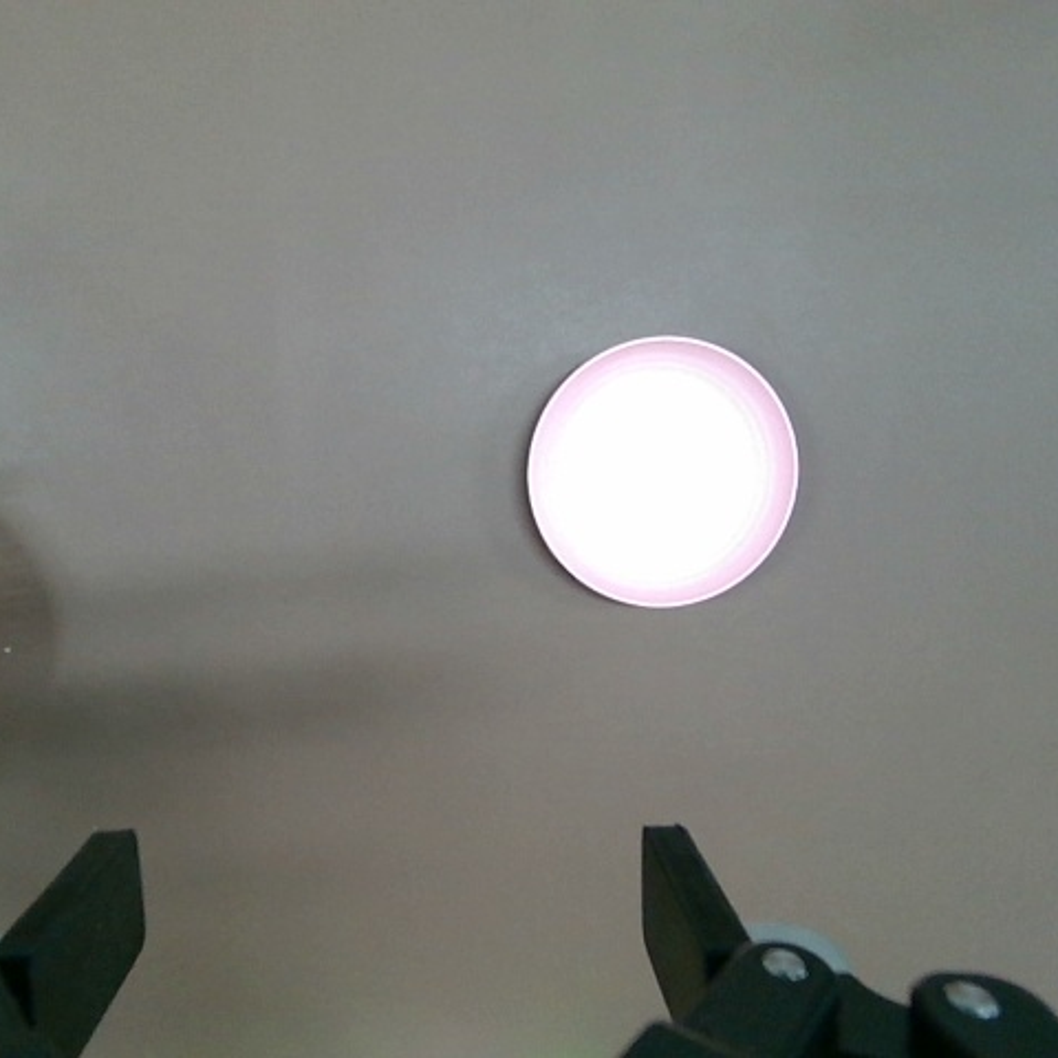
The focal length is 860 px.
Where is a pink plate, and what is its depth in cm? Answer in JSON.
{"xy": [660, 468], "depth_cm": 63.5}
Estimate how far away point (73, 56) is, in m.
0.615
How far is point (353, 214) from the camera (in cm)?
62.5
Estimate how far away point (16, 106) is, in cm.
62.0
